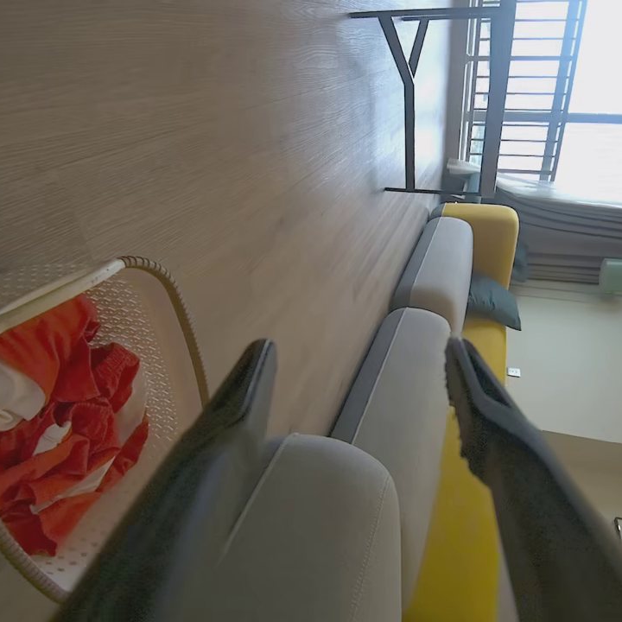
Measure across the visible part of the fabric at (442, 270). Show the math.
Physical span ≈ 34.9 cm
Endpoints: (409, 258), (468, 281)
Span in pixels = √((468 - 409)² + (281 - 258)²) = 63 px
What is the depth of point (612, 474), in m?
2.481
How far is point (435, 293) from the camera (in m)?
2.082
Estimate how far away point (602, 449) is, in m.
2.403
